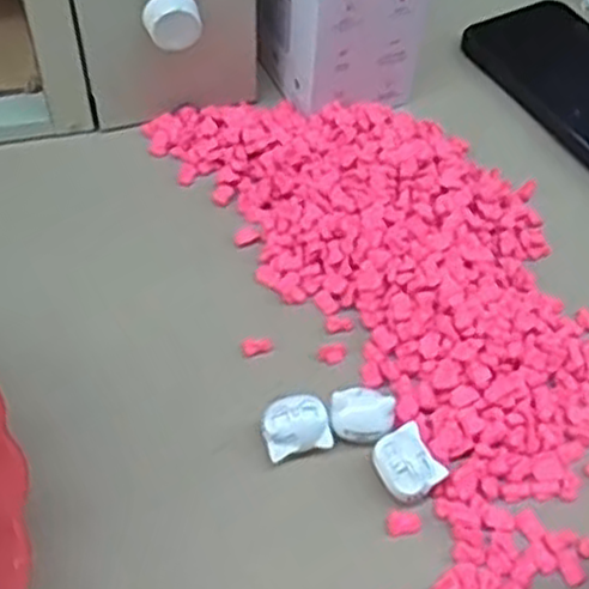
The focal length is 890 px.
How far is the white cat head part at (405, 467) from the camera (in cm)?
33.8
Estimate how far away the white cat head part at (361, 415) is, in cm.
35.0
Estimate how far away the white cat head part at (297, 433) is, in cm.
34.8
